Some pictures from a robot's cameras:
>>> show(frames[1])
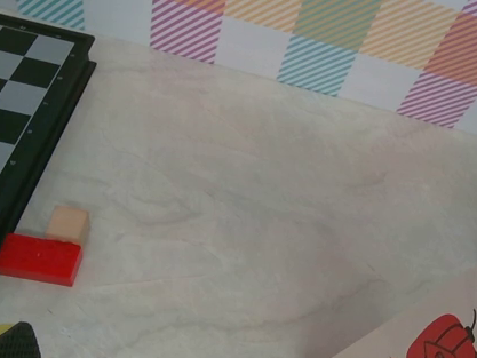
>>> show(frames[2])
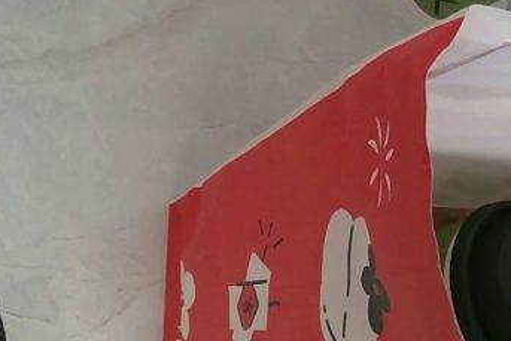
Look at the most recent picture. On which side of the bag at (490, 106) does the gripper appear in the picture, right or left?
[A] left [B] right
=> A
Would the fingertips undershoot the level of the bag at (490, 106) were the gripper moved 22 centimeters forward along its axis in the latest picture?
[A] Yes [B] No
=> B
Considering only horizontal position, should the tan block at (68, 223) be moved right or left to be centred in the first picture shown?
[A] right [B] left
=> A
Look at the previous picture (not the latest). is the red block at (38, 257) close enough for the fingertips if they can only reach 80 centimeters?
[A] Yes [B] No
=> A
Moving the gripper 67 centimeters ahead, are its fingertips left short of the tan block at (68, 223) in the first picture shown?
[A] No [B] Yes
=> A
